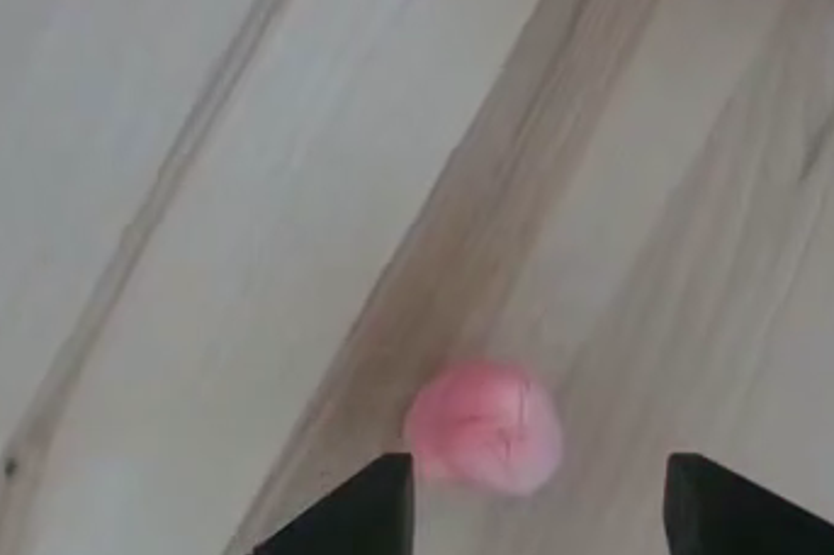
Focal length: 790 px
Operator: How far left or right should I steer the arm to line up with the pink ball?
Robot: For the pink ball: 0.8 cm left.
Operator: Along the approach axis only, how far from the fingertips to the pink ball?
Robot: 4.2 cm more.
